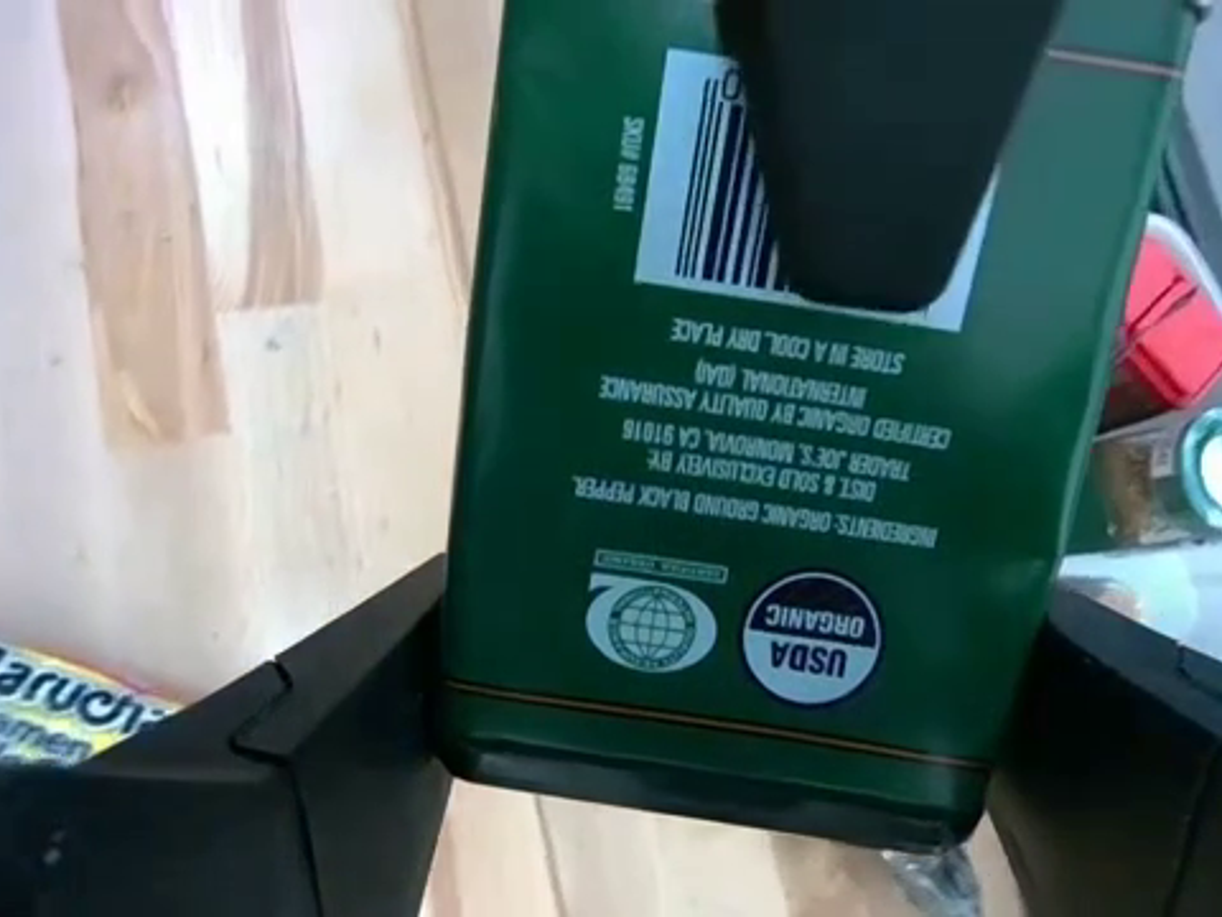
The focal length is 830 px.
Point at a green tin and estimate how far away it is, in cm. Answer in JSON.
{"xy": [770, 475], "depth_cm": 7.5}
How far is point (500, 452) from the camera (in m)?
0.08
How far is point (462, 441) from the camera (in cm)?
7.8
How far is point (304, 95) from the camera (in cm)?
35.1
